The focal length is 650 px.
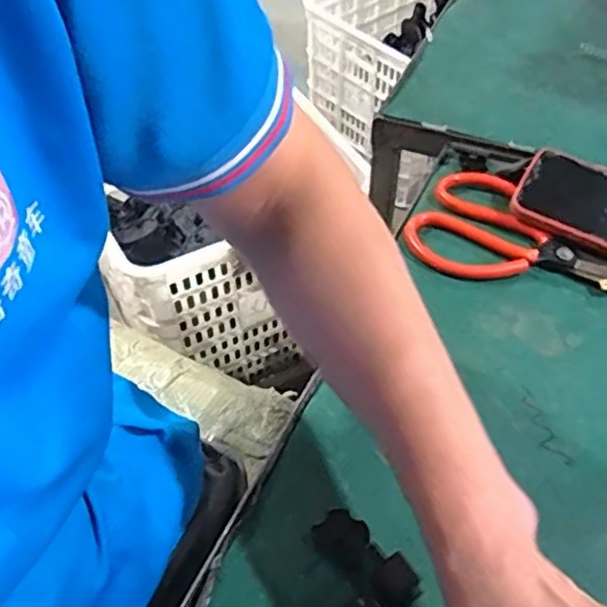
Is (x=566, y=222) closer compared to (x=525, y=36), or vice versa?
(x=566, y=222)

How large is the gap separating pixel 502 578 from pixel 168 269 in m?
0.72

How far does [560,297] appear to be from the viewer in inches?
19.03

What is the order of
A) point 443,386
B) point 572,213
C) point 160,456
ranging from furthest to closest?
point 572,213
point 160,456
point 443,386

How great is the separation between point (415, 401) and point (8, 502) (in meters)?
0.18

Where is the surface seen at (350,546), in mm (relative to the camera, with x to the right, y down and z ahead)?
(27, 140, 360)

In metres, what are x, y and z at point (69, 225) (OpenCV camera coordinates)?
(-0.094, -0.030, 0.264)

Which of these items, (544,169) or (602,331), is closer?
(602,331)

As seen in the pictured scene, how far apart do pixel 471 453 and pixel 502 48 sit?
58.0 centimetres

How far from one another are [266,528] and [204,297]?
636 mm

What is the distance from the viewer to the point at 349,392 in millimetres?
320

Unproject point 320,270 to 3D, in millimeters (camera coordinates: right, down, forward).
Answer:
(8, -15, 319)

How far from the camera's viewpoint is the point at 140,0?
0.23m

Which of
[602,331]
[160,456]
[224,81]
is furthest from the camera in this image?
[602,331]

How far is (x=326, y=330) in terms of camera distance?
12.47 inches

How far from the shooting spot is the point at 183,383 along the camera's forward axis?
61.5cm

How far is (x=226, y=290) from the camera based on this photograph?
0.99 m

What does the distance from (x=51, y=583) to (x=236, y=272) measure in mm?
685

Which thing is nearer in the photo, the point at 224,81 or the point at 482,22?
the point at 224,81

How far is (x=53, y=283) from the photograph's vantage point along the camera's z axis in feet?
0.88

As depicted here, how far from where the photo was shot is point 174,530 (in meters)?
0.39

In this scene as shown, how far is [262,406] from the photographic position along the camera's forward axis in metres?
0.61

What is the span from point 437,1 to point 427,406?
168.1 centimetres
